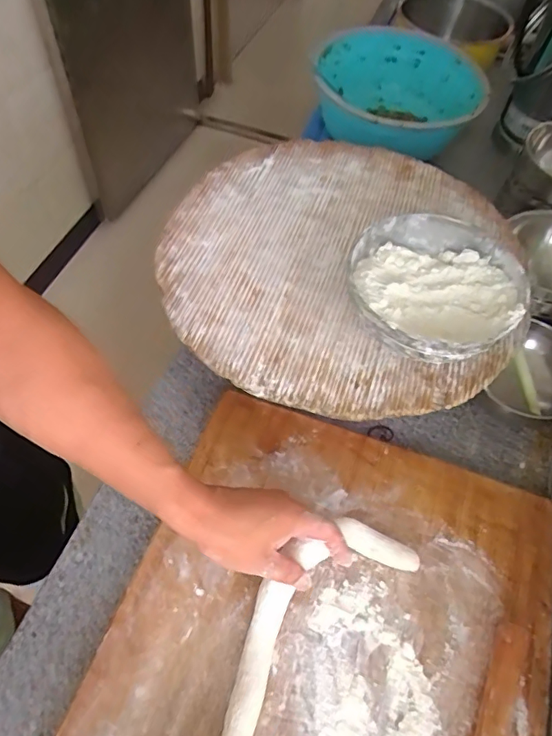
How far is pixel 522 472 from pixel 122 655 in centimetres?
46.6

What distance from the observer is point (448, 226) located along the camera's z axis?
1.745 feet

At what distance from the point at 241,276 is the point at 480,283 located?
0.254 meters

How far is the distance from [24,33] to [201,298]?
119.6cm

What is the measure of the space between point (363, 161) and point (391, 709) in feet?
2.068

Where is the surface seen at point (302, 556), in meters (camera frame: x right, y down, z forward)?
(0.024, 0.172, 0.462)

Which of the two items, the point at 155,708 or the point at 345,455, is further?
the point at 345,455

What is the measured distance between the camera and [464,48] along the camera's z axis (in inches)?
37.63

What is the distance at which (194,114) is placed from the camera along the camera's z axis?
2.368m

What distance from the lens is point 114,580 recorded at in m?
0.511

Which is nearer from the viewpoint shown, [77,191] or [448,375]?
[448,375]

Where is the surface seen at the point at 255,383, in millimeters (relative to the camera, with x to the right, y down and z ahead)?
(-20, 15, 501)

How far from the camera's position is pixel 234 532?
0.411 metres

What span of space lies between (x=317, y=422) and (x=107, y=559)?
0.266m

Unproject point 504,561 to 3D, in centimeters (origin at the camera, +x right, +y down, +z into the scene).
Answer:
(23.3, 19.8, 51.6)

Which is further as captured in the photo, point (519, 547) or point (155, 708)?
point (519, 547)

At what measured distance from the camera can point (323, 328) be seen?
545mm

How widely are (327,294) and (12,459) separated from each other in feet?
1.437

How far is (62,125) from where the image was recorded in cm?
150.0

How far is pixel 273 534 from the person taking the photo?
419mm

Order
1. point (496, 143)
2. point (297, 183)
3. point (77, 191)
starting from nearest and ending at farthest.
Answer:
1. point (297, 183)
2. point (496, 143)
3. point (77, 191)

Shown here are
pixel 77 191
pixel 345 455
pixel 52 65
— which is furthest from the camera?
pixel 77 191

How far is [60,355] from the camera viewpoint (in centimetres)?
38.9
